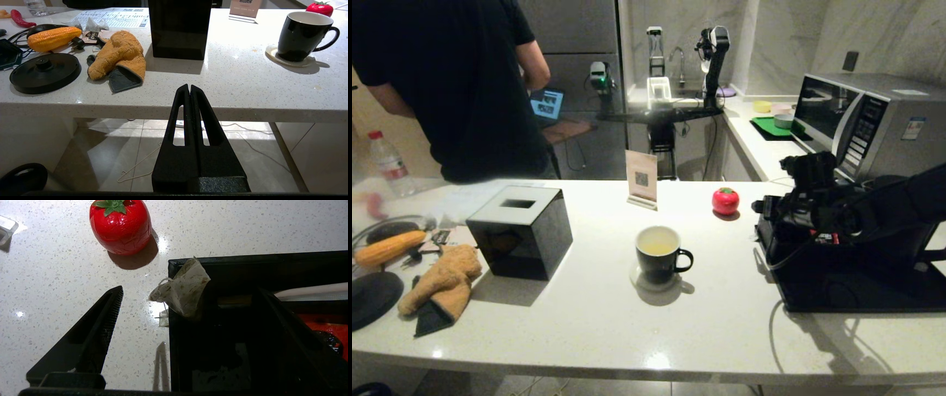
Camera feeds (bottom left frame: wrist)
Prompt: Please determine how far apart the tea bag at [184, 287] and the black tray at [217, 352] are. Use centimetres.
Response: around 11.0 centimetres

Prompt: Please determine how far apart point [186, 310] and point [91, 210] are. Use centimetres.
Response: around 17.4 centimetres

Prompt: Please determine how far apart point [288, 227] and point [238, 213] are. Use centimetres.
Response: around 7.1 centimetres

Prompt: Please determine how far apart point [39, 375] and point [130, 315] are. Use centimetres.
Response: around 15.6 centimetres

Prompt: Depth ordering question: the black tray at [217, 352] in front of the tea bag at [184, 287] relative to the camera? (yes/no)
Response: no

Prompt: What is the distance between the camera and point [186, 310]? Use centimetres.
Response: around 11.8 centimetres

